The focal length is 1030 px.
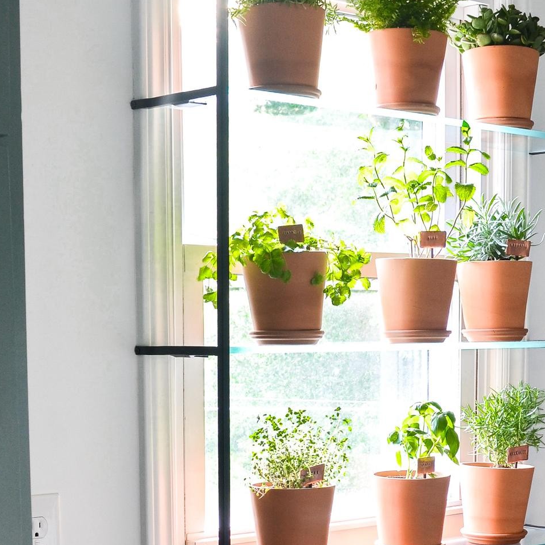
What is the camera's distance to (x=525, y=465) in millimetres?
1979

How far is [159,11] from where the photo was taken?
1.59 meters

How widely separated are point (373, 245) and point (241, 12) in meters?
0.63

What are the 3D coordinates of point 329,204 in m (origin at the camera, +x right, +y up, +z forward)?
(0.11, 0.13, 1.99)

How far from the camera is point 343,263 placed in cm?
172

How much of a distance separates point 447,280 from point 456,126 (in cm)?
43

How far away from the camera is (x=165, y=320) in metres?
1.61

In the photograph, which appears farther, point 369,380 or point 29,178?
point 369,380

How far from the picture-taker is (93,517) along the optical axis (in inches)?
61.5

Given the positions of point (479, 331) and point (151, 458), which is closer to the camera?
point (151, 458)

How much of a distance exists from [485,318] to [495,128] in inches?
13.8

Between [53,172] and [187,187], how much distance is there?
310 mm

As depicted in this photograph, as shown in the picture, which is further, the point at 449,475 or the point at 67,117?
the point at 449,475

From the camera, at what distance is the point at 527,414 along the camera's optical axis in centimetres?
192

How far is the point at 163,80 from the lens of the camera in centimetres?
160

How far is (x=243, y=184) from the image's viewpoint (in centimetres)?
189

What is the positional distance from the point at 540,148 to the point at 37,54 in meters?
1.06

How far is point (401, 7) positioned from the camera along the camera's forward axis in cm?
170

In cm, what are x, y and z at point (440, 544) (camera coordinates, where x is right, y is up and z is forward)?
(29, -46, 178)

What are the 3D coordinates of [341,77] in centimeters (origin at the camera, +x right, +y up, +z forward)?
(14, 38, 200)

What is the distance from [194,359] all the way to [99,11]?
0.59 m
